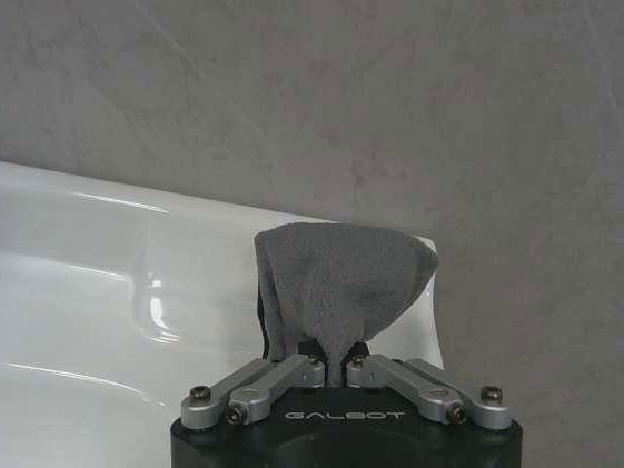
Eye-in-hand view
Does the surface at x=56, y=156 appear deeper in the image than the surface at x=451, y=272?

No

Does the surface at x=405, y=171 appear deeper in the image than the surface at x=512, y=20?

Yes

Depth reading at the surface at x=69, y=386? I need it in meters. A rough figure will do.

0.28

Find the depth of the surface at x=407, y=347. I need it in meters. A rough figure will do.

0.30

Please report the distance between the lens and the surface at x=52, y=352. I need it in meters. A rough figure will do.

0.29

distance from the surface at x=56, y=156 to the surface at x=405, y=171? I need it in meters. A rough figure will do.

0.26

